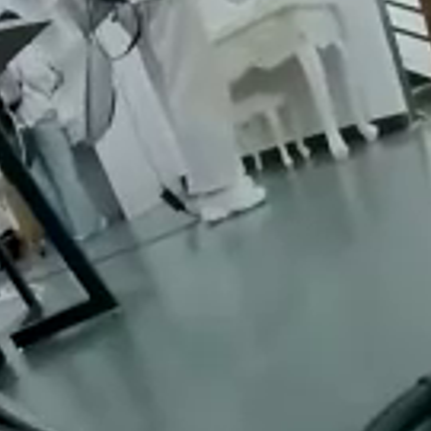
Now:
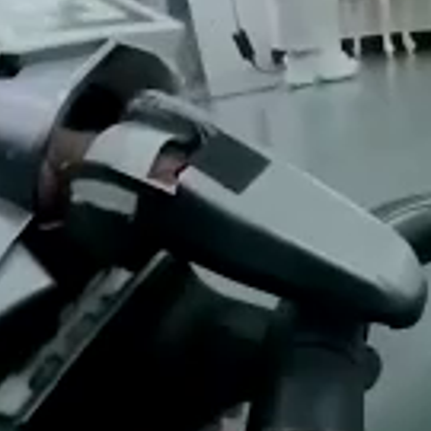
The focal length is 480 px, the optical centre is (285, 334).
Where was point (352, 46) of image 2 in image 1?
[254, 163]
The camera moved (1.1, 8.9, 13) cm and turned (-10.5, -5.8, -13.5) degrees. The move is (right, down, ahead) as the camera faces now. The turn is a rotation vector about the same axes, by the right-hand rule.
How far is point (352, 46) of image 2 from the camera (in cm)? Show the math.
Same point in image 1: (254, 163)
Lens distortion: too large to triangulate
Depth ≈ 239.5 cm
